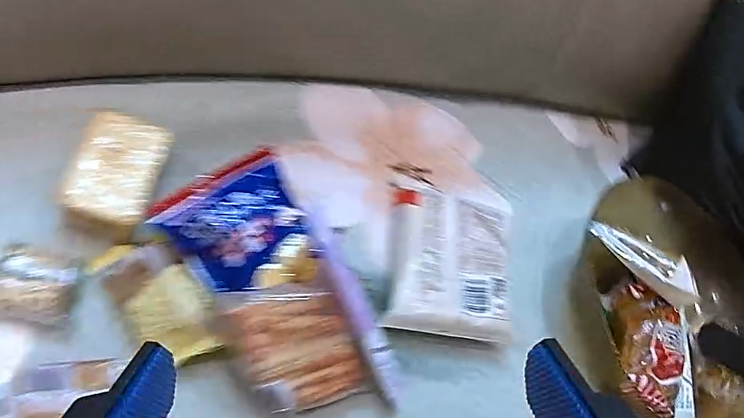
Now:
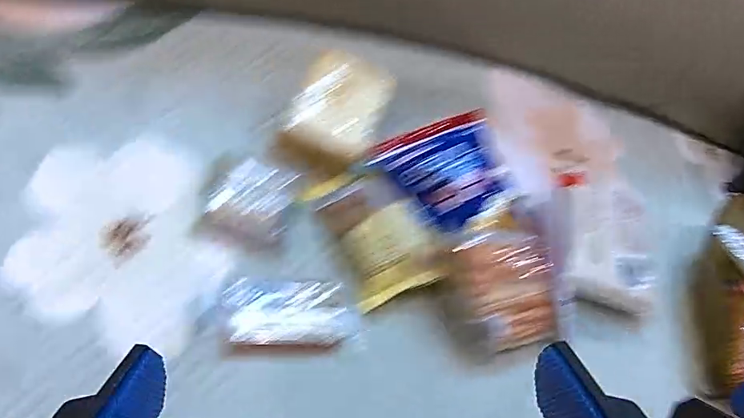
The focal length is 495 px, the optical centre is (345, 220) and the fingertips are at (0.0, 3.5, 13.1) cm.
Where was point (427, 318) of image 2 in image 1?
[214, 386]
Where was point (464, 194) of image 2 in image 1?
[250, 247]
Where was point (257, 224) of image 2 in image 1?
[42, 306]
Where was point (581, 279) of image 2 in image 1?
[410, 316]
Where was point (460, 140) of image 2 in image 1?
[248, 184]
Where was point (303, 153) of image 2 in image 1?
[81, 225]
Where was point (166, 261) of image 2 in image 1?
out of view
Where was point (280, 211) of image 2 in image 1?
[64, 289]
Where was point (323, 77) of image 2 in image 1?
[95, 142]
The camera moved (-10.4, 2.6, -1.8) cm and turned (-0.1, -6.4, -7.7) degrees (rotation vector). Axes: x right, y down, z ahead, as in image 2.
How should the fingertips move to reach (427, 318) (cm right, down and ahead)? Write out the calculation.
Match in image 1: (214, 386)
Lens distortion: small
Without the rotation = (214, 386) rotated by (0.1, 6.4, 7.7) degrees = (251, 366)
Shift in x = 251 - 427 = -176 px
Pixels from centre = 251 - 345 = -94 px
Depth = (focal length * move right - pixels from centre * move ahead) / shift = (495 * (-10.4) - (-94) * (-1.8)) / (-176) = (-5148 - 169.2) / (-176) = -5317.2 / (-176) = 30.2 cm
Right of the camera: about 5.1 cm
Down from the camera: about 6.1 cm
From the fingertips = (right, down, depth) - fingertips = (5.1, 6.1, 30.2) - (0.0, 3.5, 13.1) = (5.1, 2.6, 17.1) cm
Between the fingers? no
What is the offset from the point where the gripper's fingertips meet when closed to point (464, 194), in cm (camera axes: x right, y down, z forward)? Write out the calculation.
Match in image 1: (250, 247)
Lens distortion: small
Without the rotation = (250, 247) rotated by (0.1, 6.4, 7.7) degrees = (304, 237)
Shift in x = 304 - 464 = -160 px
Pixels from centre = 304 - 345 = -41 px
Depth = (focal length * move right - pixels from centre * move ahead) / shift = (495 * (-10.4) - (-41) * (-1.8)) / (-160) = (-5148 - 73.8) / (-160) = -5221.8 / (-160) = 32.6 cm
Right of the camera: about 8.1 cm
Down from the camera: about -1.7 cm
From the fingertips = (right, down, depth) - fingertips = (8.1, -1.7, 32.6) - (0.0, 3.5, 13.1) = (8.1, -5.2, 19.5) cm
Between the fingers? no
